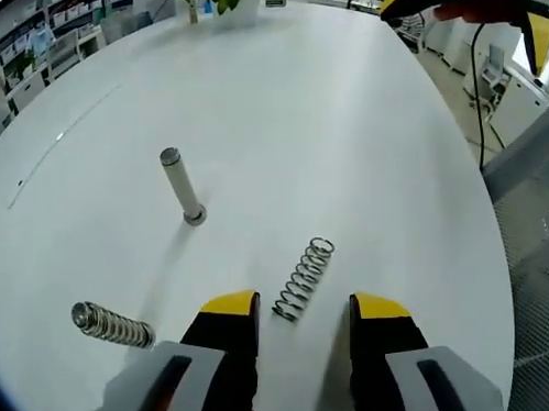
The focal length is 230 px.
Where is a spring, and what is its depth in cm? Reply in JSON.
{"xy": [302, 278], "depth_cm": 12.9}
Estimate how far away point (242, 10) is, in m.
0.49
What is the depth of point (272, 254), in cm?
13.8
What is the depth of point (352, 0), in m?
2.33
